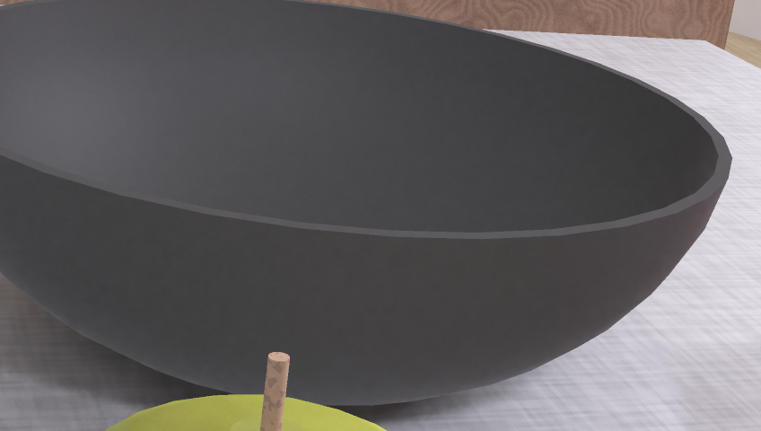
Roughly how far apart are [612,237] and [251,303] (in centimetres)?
6.7

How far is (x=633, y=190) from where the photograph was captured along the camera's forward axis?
37.2 centimetres

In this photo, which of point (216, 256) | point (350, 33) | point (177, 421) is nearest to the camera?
point (177, 421)

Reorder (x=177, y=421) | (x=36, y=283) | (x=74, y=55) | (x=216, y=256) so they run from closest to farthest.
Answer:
(x=177, y=421) → (x=216, y=256) → (x=36, y=283) → (x=74, y=55)

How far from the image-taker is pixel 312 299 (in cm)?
26.3

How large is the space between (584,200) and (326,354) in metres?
0.13

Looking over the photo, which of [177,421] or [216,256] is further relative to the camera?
[216,256]

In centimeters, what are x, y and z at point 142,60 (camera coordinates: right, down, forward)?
(-6.4, -4.2, 40.7)

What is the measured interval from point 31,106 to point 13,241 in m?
0.10

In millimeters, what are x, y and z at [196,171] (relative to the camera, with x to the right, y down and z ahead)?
(-49, -12, 406)

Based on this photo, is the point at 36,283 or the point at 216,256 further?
the point at 36,283

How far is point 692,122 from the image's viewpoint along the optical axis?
35.7 centimetres

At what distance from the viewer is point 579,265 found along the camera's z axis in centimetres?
27.5

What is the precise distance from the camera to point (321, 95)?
42.4 cm

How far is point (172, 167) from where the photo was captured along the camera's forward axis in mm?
403

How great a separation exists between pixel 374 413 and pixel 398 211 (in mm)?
97

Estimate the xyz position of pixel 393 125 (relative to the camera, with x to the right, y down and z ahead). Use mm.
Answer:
(4, -25, 421)

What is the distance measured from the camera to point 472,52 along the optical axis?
0.42 m

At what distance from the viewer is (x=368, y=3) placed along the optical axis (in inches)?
26.43

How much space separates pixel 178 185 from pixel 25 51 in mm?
53

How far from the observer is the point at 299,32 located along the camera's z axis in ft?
1.39

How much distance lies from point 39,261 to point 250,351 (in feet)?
0.14

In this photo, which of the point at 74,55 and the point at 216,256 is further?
the point at 74,55
